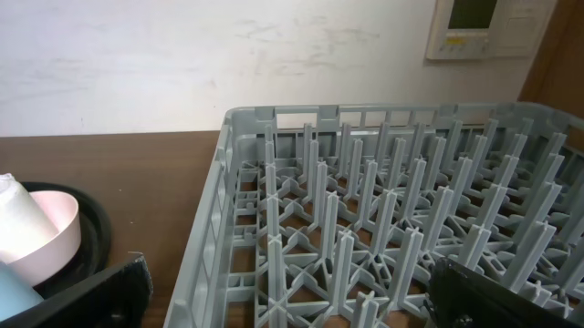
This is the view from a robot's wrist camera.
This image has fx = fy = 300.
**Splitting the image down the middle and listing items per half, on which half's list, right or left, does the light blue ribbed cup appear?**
left

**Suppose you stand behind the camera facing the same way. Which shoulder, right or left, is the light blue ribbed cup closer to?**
left

